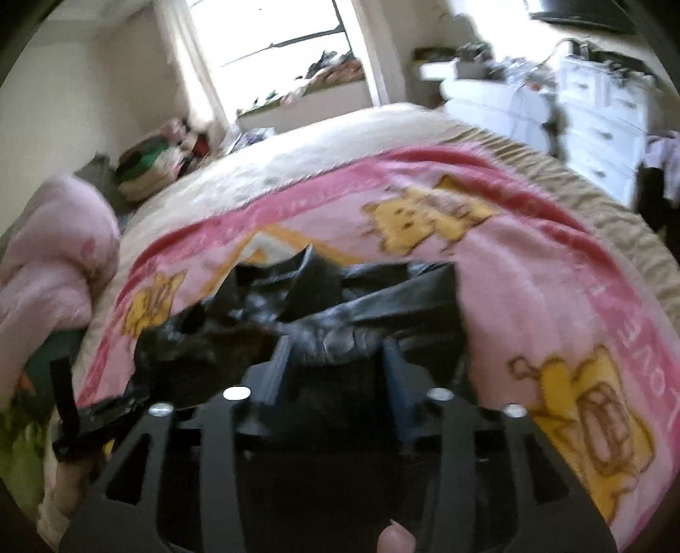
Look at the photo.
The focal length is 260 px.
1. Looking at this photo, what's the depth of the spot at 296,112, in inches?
Measured from the camera, the spot at 296,112 is 88.0 inches away.
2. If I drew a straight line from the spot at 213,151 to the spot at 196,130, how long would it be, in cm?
A straight line from the spot at 213,151 to the spot at 196,130 would be 28.7 centimetres long.
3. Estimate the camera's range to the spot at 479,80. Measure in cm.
From the viewpoint of this photo, the spot at 479,80 is 131.3 centimetres away.
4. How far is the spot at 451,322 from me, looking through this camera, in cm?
In this image, the depth of the spot at 451,322 is roughly 21.1 centimetres.
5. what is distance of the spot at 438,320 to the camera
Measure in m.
The spot at 438,320 has a depth from the camera of 0.215 metres.
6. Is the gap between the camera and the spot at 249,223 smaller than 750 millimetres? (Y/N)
Y.
